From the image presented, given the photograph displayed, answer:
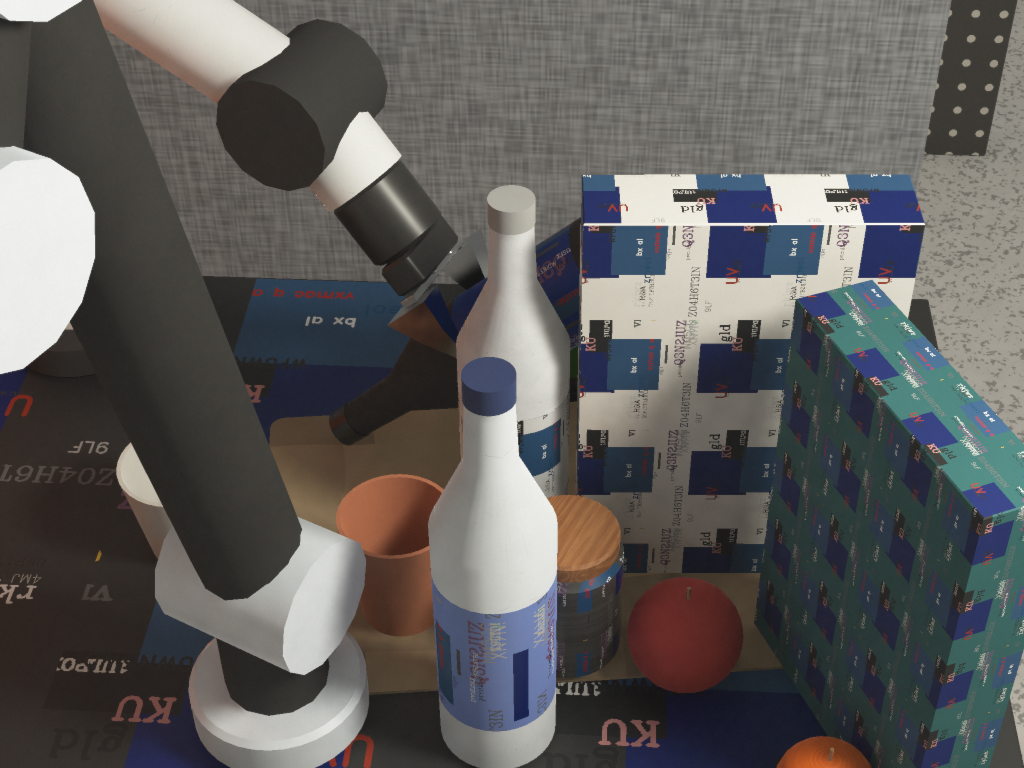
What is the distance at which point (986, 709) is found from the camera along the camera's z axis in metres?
0.93

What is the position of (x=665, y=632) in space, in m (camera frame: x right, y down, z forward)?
(0.099, 0.161, 1.053)

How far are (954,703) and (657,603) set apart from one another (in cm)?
21.8

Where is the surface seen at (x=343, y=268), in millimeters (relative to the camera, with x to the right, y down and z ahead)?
(-171, -117, 1657)

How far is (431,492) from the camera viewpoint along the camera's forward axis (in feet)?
3.68

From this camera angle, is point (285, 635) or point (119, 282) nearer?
point (119, 282)

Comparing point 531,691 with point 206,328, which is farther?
point 531,691

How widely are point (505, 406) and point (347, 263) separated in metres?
0.80

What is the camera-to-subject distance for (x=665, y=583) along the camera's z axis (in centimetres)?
108.2

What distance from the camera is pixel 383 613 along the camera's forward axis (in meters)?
1.12

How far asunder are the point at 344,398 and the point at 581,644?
0.35m

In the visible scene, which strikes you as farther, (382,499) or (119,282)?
(382,499)

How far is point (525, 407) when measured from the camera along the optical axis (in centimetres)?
107.2

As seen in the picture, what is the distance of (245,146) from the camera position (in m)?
1.13

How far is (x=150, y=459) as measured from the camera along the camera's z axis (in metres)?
0.86

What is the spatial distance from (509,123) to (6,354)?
942 millimetres

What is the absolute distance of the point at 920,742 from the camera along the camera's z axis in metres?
0.94
